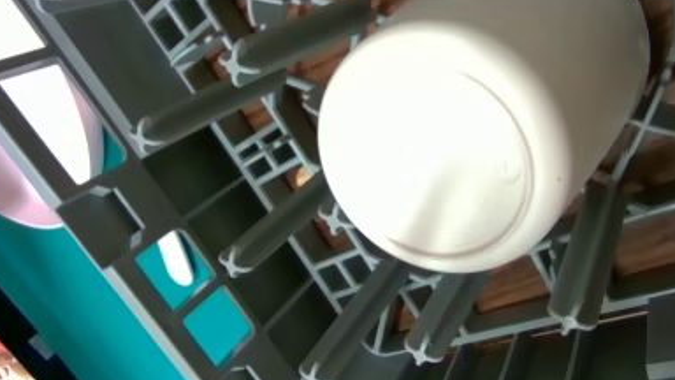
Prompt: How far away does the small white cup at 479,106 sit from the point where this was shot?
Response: Maybe 10.6 centimetres.

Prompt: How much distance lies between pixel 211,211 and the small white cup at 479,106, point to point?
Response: Best guess: 18.9 centimetres.

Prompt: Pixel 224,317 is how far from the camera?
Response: Roughly 38.6 centimetres.

